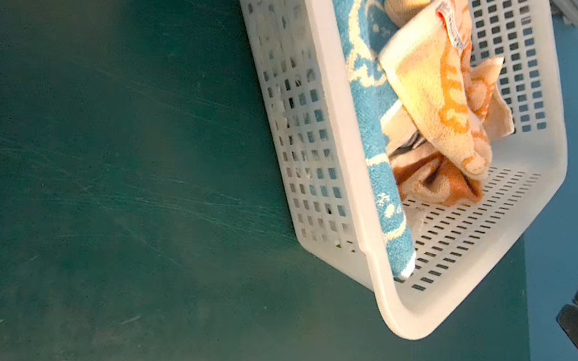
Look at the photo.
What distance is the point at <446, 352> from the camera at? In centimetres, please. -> 44.2 cm
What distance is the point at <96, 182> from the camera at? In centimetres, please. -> 20.9 cm
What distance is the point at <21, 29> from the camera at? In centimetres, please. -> 18.6 cm
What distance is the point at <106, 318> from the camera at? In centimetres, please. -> 21.5 cm
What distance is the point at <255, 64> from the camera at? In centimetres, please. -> 27.1 cm
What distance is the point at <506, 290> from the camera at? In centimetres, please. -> 55.3 cm
